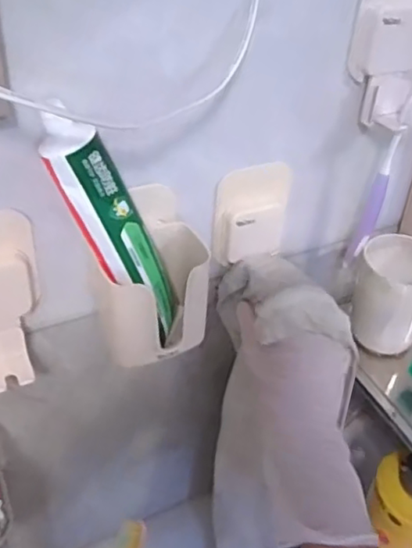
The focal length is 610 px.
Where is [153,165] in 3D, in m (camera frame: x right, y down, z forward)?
(-0.037, -0.079, 0.436)

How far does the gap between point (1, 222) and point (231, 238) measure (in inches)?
7.18

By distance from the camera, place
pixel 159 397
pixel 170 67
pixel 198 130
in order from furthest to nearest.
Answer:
pixel 159 397 → pixel 198 130 → pixel 170 67

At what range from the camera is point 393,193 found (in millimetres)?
574

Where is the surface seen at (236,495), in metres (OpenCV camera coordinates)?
(0.032, 0.223, 0.630)

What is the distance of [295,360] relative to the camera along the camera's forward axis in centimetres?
44.7

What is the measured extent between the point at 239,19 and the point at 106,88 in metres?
0.100

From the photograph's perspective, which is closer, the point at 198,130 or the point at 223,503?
the point at 198,130

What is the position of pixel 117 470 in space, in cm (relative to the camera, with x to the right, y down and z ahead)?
(-9.2, 20.6, 65.8)

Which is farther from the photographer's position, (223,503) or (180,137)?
(223,503)

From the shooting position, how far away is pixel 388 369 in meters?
0.599

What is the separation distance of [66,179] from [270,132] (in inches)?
6.71

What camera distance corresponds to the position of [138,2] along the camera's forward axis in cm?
36.0

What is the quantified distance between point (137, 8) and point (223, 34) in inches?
2.43

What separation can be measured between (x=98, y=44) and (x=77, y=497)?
1.543 feet

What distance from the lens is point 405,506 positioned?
59.1cm

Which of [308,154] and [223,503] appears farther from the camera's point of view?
[223,503]

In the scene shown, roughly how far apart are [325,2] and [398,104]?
10.4cm

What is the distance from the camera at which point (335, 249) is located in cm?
59.0

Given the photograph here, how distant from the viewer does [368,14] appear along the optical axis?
43.0 centimetres

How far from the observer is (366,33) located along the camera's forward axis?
0.438 meters

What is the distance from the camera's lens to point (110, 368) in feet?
1.799

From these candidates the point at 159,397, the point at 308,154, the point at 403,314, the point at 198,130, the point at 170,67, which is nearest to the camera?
the point at 170,67
